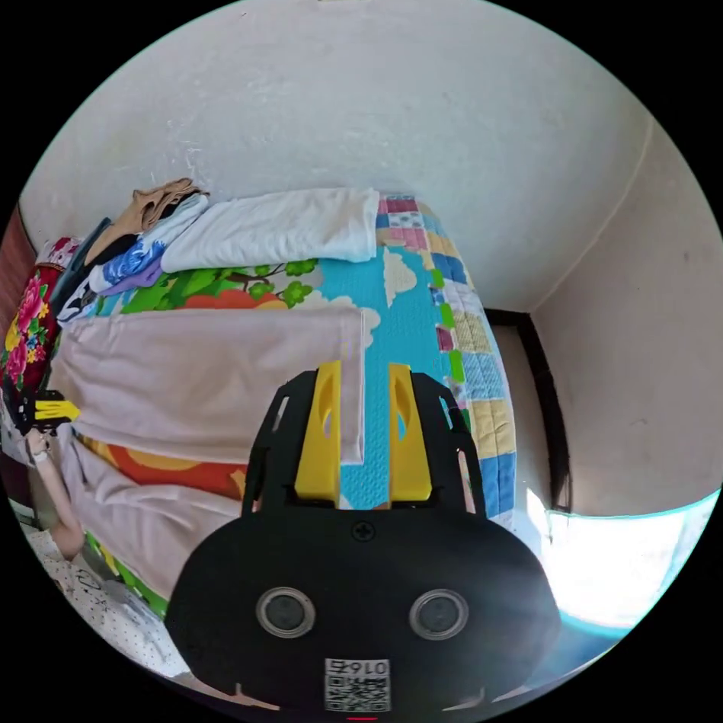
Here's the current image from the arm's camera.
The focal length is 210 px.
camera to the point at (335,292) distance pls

35.8 cm

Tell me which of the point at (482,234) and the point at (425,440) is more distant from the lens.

the point at (482,234)

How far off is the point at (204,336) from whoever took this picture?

30.7 cm

